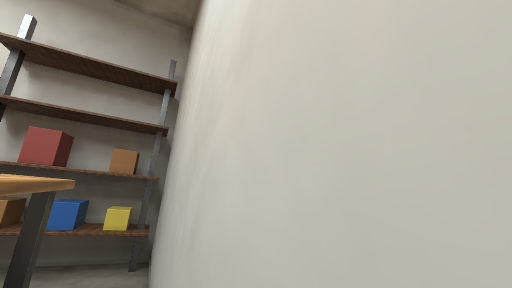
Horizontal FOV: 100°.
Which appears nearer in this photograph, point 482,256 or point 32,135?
point 482,256

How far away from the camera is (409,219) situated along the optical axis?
0.328ft

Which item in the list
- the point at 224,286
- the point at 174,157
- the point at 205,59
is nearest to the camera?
the point at 224,286

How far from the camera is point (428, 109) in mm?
101

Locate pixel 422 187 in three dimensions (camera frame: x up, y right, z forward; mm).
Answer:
(-20, 76, 97)

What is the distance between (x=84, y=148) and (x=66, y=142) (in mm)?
241

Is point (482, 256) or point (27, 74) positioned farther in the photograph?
point (27, 74)

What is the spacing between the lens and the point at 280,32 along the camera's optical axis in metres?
0.27

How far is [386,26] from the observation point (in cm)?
13.0

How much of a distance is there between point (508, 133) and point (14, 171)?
2947 mm

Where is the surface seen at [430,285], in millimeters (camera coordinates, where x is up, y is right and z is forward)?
(-58, 72, 88)

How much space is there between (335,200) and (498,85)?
0.09 metres

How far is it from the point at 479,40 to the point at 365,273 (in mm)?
120

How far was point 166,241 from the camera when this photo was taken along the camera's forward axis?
3.584 ft

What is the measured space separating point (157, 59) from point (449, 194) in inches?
119.28

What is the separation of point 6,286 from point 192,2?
2.71 metres

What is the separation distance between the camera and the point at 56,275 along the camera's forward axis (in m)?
1.77

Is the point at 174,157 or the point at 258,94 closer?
the point at 258,94

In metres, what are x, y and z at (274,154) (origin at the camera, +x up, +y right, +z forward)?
(-0.011, 0.020, 0.228)

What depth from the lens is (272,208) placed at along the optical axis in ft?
0.70

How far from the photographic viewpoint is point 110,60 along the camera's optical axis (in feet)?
7.88

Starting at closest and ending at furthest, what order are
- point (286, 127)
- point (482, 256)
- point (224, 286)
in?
1. point (482, 256)
2. point (286, 127)
3. point (224, 286)

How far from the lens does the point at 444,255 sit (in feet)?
0.28
